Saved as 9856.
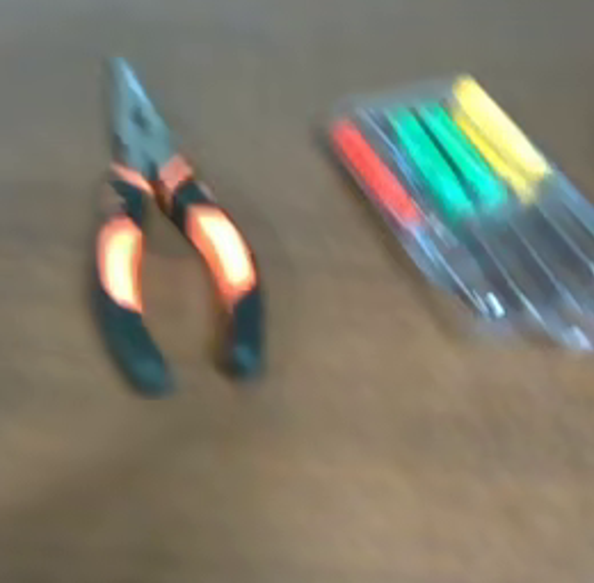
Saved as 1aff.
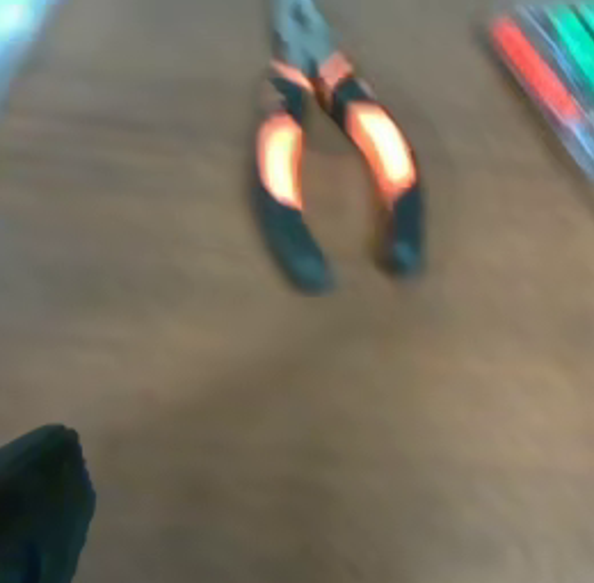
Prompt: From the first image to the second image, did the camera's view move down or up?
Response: down

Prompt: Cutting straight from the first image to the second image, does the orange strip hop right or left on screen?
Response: right

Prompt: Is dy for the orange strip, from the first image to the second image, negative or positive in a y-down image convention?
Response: negative

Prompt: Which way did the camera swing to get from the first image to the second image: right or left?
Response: left

